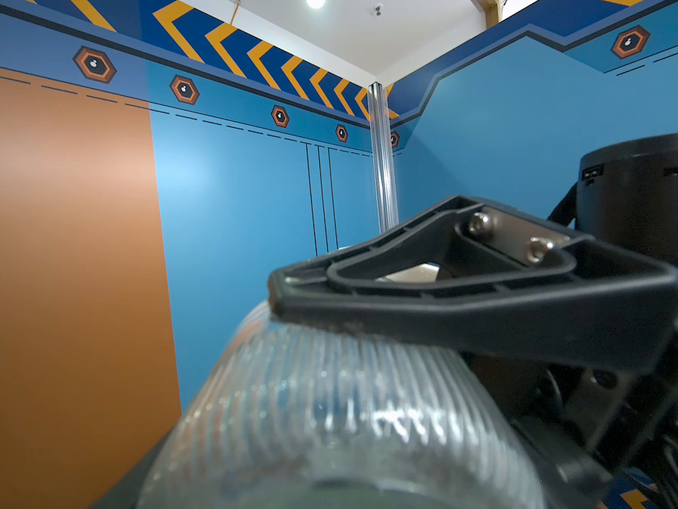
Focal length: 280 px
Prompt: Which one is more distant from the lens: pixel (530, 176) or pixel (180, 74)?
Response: pixel (530, 176)

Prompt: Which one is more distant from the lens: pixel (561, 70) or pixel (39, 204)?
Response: pixel (561, 70)

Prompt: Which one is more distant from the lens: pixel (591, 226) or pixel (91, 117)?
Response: pixel (91, 117)

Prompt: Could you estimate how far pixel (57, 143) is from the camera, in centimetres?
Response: 38.2

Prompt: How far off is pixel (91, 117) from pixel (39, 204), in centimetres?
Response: 13.3

